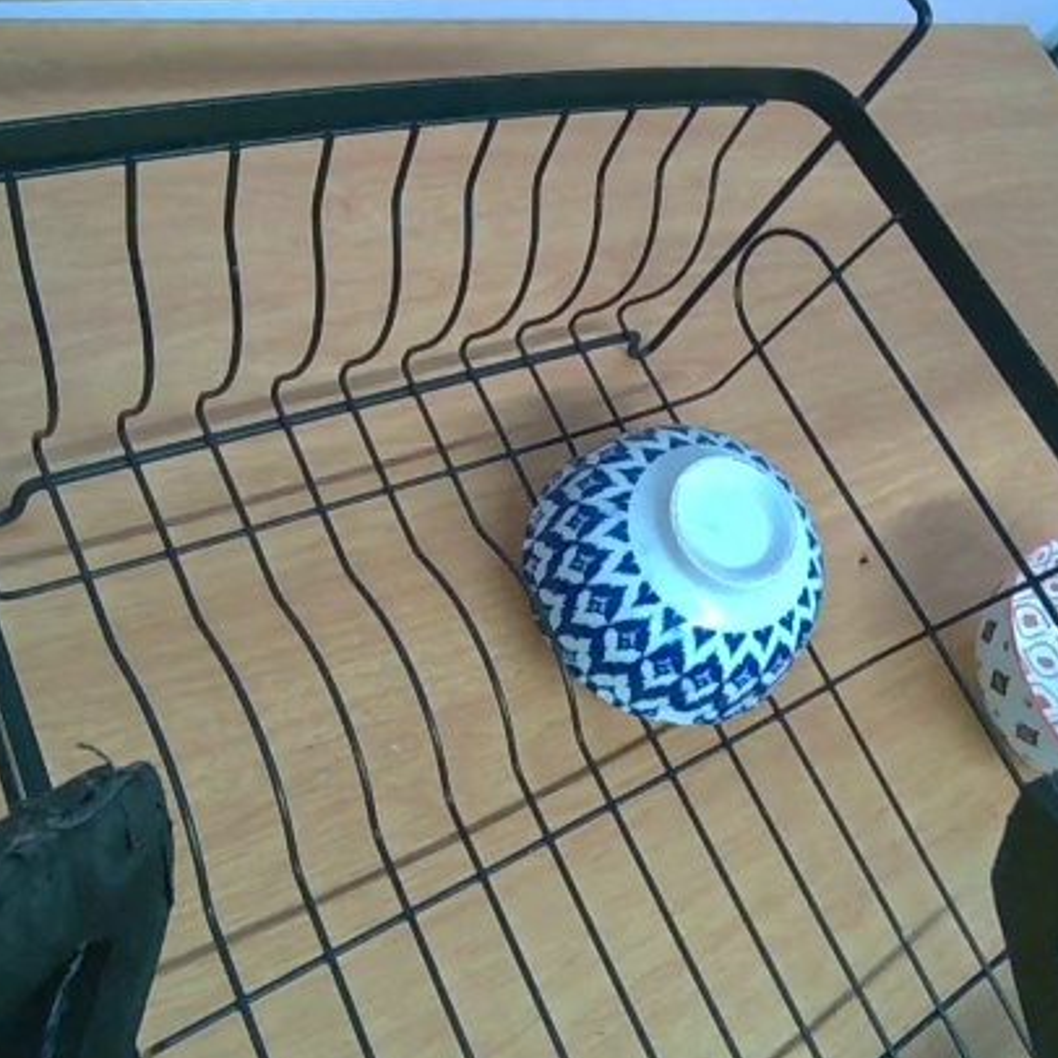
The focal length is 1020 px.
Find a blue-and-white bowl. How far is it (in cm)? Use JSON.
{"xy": [673, 551], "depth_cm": 34.2}
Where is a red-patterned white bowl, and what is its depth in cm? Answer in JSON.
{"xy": [1038, 694], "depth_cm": 41.4}
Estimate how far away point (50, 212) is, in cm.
38.9
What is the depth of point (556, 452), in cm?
43.0
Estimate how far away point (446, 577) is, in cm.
38.5
